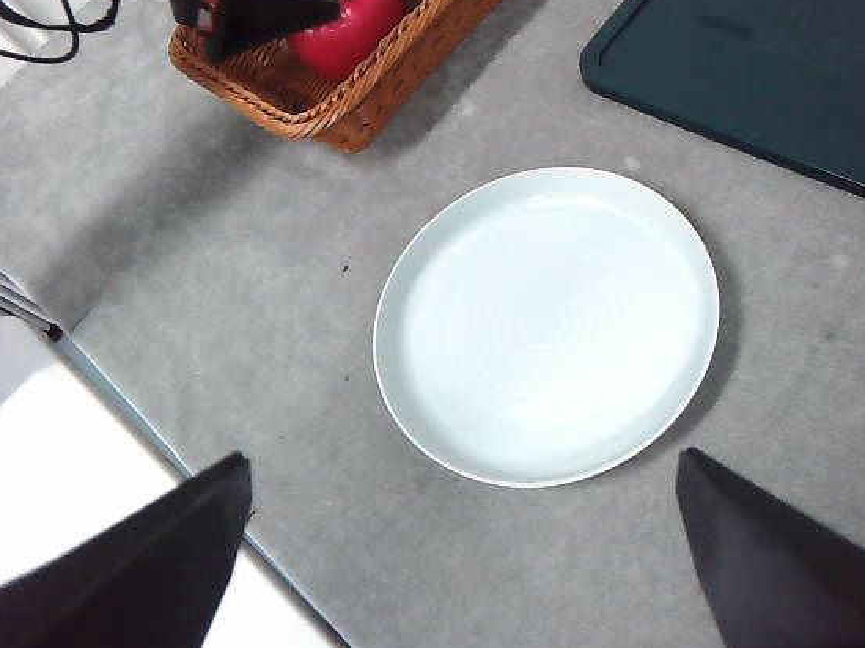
The tomato seen at column 334, row 46 sideways from the fingers: how far?
Left 88 millimetres
Looking down the gripper's axis, how far ahead of the tips is the tomato seen at column 334, row 46?
409 millimetres
In the wrist cam, what up/down offset separates the end effector's pointing axis from the dark tray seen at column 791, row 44?
Up 63 millimetres
Which way, up or down in the wrist camera picture, should the jaws move so they point straight at the tomato seen at column 334, row 46?
Up
What is the depth gap between the gripper fingertips and the dark tray, along the approach direction only?
331 millimetres
Find: distance between gripper tips and the white plate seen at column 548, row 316.
266 millimetres
